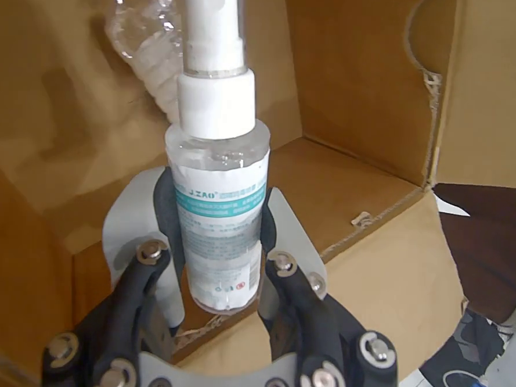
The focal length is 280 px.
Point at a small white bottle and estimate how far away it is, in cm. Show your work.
Position in the image: (217, 149)
Endpoints: (165, 140), (269, 140)
Size in the image = 269 - 165 = 104 px
Physical size ≈ 3.9 cm
Depth = focal length · physical size / size in the image = 280 · 3.9 / 104 = 10.5 cm
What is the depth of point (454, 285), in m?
0.23
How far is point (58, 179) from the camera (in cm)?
24.0
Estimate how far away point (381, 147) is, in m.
0.24
